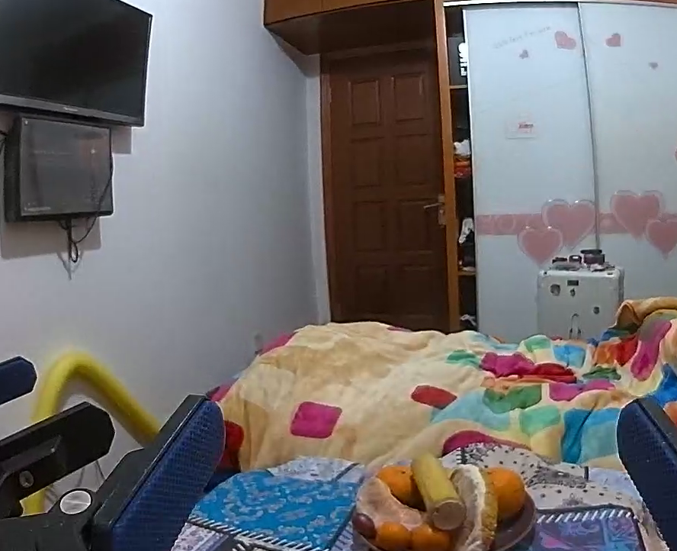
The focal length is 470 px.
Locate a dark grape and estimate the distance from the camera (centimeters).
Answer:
(365, 523), 43.5 centimeters

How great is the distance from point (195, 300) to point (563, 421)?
1641 mm

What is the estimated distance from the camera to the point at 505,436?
28.00 inches

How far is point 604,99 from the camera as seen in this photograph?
1.92 m

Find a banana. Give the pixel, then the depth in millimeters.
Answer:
(436,492), 413 millimeters

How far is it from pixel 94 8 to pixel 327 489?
1549 mm

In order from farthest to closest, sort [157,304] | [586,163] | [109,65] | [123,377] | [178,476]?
1. [586,163]
2. [157,304]
3. [123,377]
4. [109,65]
5. [178,476]

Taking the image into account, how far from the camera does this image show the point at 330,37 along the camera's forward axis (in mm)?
2744

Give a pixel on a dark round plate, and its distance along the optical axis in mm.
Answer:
(520, 534), 387 mm

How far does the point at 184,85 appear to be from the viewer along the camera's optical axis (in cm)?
188.3

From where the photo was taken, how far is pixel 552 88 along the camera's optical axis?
6.633 feet

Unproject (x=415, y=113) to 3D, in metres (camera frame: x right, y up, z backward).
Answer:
(0.470, 1.032, -2.855)

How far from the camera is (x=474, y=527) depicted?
1.262ft

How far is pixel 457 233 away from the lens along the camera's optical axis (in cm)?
227.2

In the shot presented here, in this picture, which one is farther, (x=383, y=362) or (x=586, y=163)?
(x=586, y=163)

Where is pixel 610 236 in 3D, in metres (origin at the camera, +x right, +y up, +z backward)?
(1.298, 0.188, -1.998)

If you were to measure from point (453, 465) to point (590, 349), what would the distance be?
29.29 inches

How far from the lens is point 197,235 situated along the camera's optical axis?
6.658ft

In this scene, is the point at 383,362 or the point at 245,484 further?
the point at 383,362

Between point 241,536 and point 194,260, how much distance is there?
1.65m
